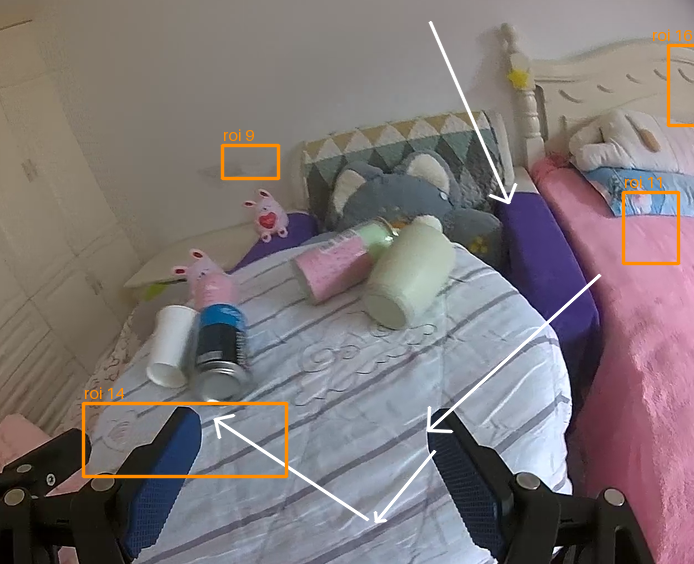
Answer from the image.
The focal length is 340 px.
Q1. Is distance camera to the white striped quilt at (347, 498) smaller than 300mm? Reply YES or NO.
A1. YES

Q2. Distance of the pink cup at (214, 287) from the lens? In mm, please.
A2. approx. 433mm

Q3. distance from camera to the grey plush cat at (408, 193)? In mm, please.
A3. approx. 928mm

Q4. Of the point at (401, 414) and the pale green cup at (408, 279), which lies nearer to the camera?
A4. the point at (401, 414)

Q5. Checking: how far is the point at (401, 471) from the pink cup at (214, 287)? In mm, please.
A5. approx. 333mm

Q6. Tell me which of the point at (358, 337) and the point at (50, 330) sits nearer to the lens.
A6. the point at (358, 337)

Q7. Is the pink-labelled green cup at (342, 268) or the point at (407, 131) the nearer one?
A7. the pink-labelled green cup at (342, 268)

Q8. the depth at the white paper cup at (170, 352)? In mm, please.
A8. approx. 349mm

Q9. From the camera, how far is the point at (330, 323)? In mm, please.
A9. approx. 391mm

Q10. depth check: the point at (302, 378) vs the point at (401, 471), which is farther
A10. the point at (302, 378)

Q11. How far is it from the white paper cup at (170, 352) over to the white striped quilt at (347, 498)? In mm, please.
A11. approx. 261mm

